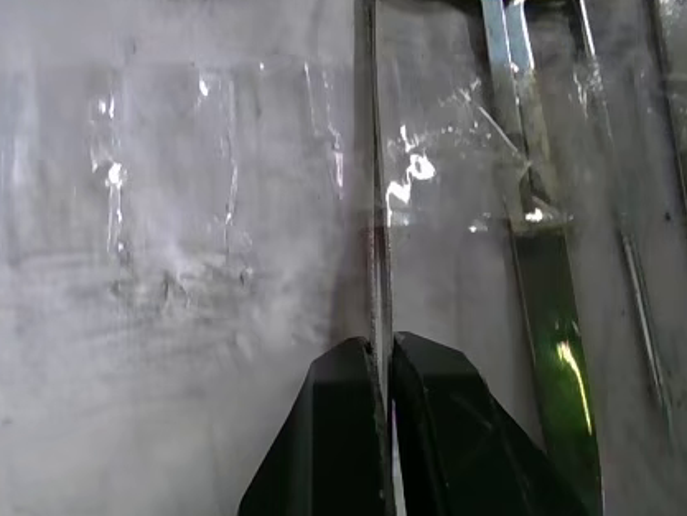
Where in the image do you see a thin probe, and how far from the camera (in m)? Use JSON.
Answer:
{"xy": [623, 258], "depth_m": 0.120}

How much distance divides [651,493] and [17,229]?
4.65 inches

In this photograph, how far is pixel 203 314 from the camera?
11.0 centimetres

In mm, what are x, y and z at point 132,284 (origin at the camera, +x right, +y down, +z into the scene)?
(-36, 5, 110)

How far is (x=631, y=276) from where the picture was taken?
0.12 m

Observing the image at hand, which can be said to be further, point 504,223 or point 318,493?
point 504,223

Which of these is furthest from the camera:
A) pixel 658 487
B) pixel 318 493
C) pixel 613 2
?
pixel 613 2

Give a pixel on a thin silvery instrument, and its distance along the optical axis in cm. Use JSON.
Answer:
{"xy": [379, 246], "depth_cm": 11.5}

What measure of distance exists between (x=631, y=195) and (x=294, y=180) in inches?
2.47

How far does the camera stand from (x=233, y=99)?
12.5 cm

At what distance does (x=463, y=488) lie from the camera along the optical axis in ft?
0.21

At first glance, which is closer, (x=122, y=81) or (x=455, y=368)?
(x=455, y=368)

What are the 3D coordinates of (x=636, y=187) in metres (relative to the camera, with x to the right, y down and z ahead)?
(0.055, -0.013, 0.124)

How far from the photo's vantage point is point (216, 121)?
0.12 m

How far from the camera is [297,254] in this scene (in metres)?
0.11

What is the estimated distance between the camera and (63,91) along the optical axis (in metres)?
0.12

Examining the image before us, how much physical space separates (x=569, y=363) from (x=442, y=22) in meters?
0.07

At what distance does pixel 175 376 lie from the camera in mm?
107
